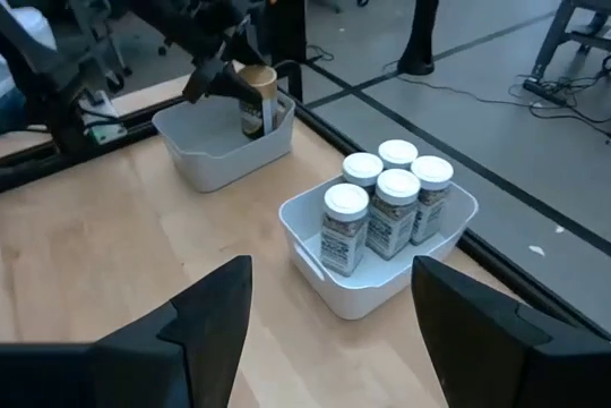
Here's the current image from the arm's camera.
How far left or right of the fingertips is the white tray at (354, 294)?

44 millimeters right

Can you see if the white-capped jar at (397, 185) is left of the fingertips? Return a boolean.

False

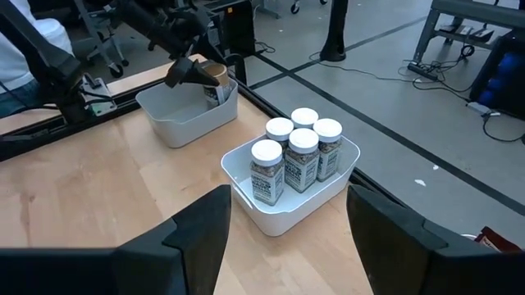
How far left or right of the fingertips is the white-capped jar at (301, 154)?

45 millimeters right

